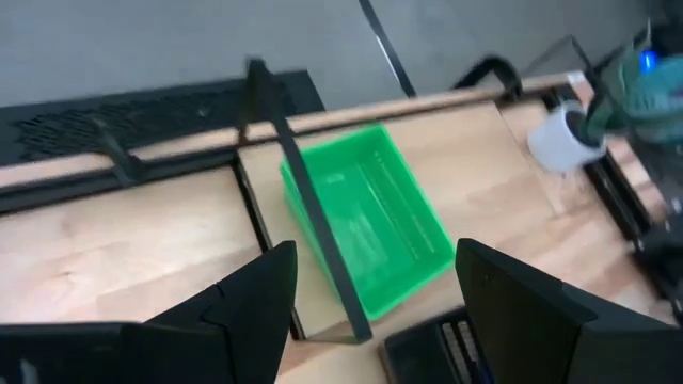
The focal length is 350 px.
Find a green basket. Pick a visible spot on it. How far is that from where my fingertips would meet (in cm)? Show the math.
Where the fingertips would meet: pixel (377, 256), depth ≈ 11.0 cm
Green basket: pixel (397, 250), depth ≈ 36.3 cm
Forward = object depth - fingertip depth = 36.3 - 11.0 = 25.3 cm
Right of the fingertips ≈ 4.5 cm
Down from the fingertips ≈ 3.8 cm
Straight-line distance = sqrt(forward^2 + right^2 + down^2) = sqrt(25.3^2 + 4.5^2 + 3.8^2) = 26.0 cm
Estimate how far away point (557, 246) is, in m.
0.550
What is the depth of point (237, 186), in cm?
39.2
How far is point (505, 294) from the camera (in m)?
0.079
